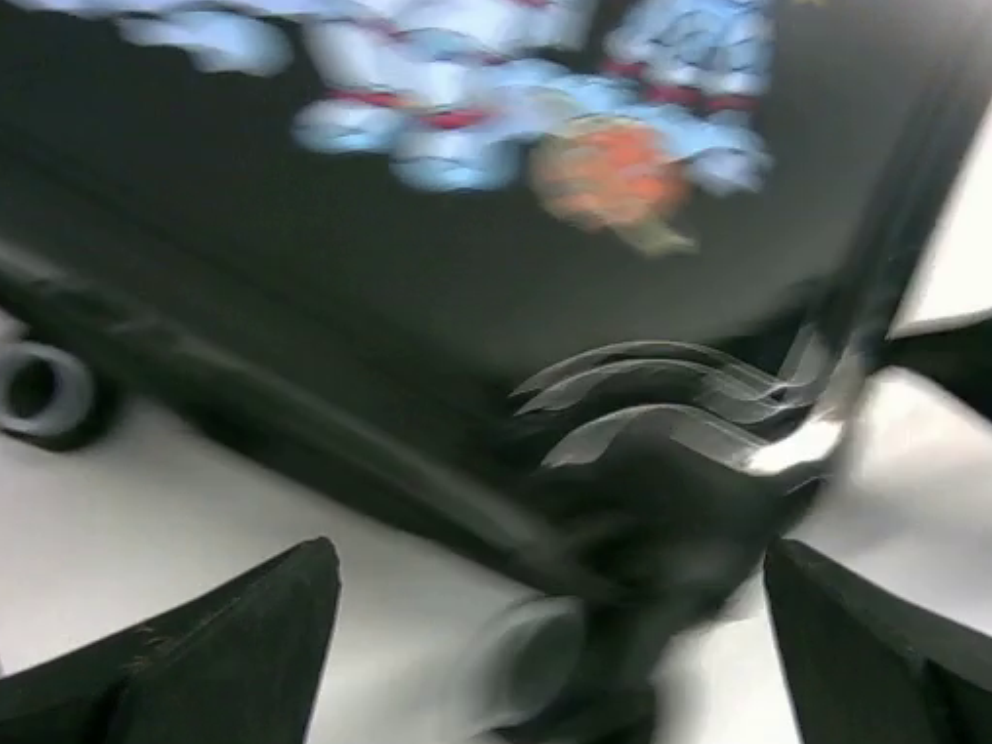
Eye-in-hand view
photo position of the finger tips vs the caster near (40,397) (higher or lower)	Lower
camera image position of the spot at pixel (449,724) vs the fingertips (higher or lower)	Lower
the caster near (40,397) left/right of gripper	Left
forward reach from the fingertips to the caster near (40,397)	21.8 cm
